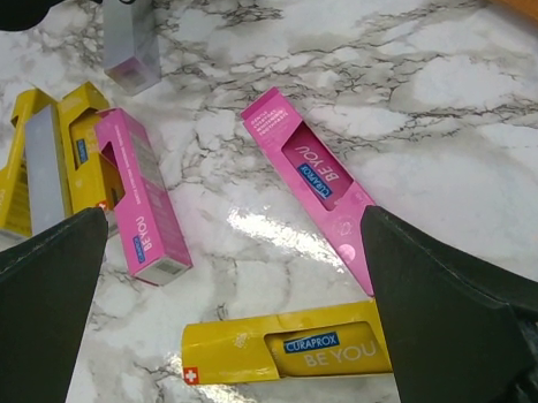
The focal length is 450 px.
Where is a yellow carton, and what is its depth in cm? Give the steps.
Position in the image: (336, 340)
Opposite edges: (283, 313), (287, 376)
Span in the image = sqrt((287 - 283)^2 + (376 - 313)^2) = 63 px
True span: about 3.8 cm
Distance from the camera = focal length * true span / span in the image = 450 * 3.8 / 63 = 27.1 cm
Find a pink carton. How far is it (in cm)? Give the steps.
Position in the image: (324, 187)
Opposite edges: (303, 205), (348, 173)
Span in the image = sqrt((348 - 303)^2 + (205 - 173)^2) = 55 px
True span: about 3.8 cm
Distance from the camera = focal length * true span / span in the image = 450 * 3.8 / 55 = 31.1 cm
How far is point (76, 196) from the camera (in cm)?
38.5
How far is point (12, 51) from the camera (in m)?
0.630
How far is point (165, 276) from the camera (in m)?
0.340
